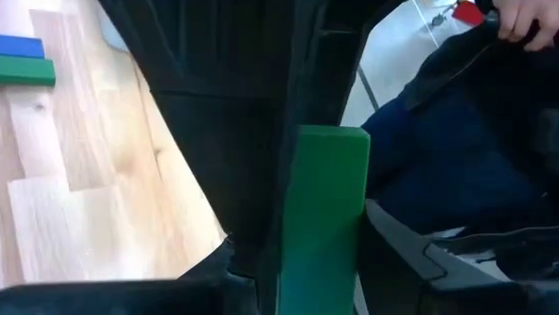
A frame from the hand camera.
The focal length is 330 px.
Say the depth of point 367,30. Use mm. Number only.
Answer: 107
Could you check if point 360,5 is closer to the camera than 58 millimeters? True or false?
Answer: false
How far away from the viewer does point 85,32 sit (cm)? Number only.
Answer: 39.1
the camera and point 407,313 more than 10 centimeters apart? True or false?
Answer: false
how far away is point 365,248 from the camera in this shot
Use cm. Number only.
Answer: 8.6
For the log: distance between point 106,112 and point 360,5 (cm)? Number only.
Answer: 34.0
